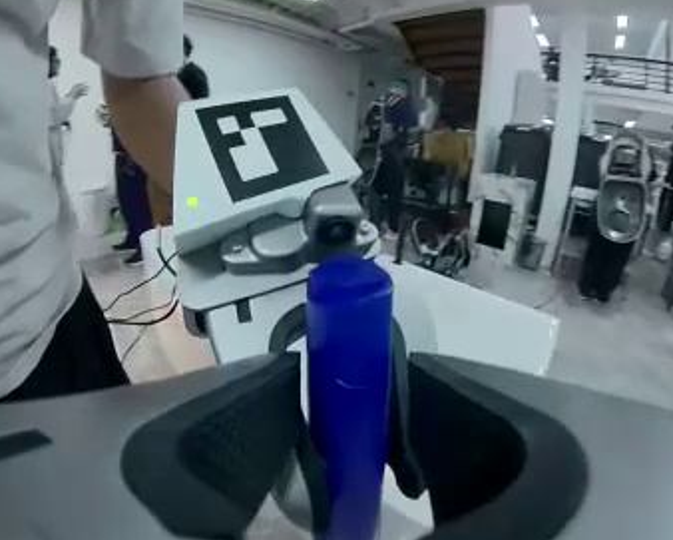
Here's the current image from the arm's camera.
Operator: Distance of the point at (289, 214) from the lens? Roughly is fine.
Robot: ~14 cm
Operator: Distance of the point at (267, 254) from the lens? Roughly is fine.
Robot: ~14 cm
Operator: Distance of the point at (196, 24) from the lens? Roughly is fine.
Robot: ~270 cm
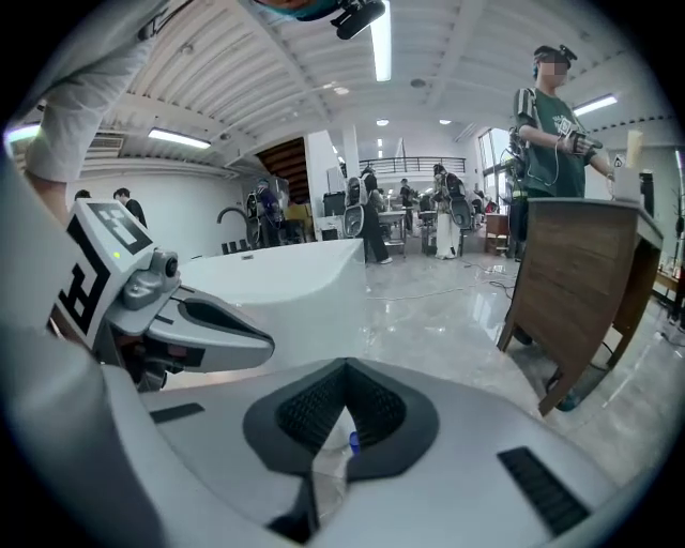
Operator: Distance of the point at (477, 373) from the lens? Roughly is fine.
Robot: ~55 cm
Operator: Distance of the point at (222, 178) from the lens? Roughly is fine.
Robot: ~341 cm
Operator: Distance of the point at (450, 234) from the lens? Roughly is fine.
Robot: ~214 cm
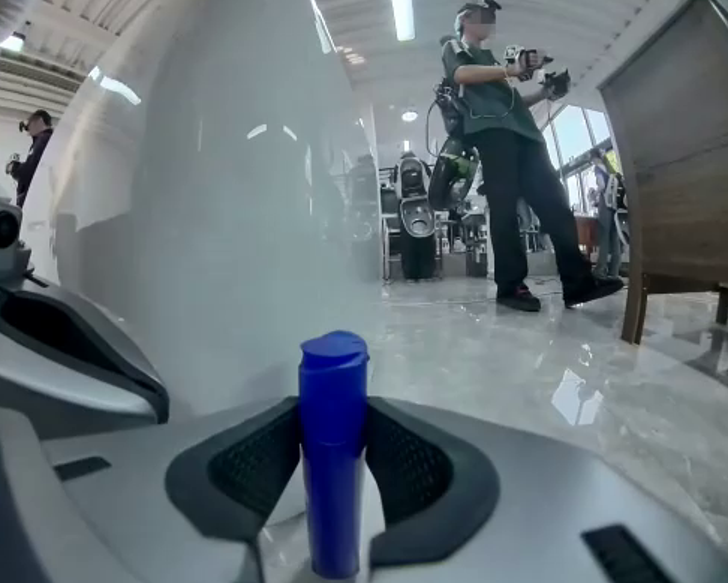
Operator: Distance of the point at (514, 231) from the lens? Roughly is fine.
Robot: ~96 cm
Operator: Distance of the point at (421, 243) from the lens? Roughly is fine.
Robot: ~234 cm
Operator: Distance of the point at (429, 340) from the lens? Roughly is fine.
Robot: ~65 cm
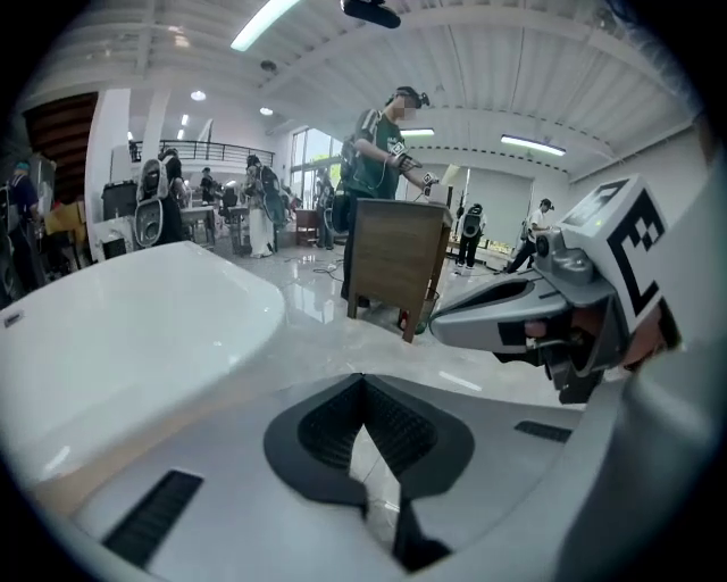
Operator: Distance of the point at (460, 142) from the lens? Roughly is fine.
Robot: ~309 cm
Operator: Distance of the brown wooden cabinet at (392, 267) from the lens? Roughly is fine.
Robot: ~90 cm
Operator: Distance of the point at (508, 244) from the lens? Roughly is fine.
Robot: ~372 cm
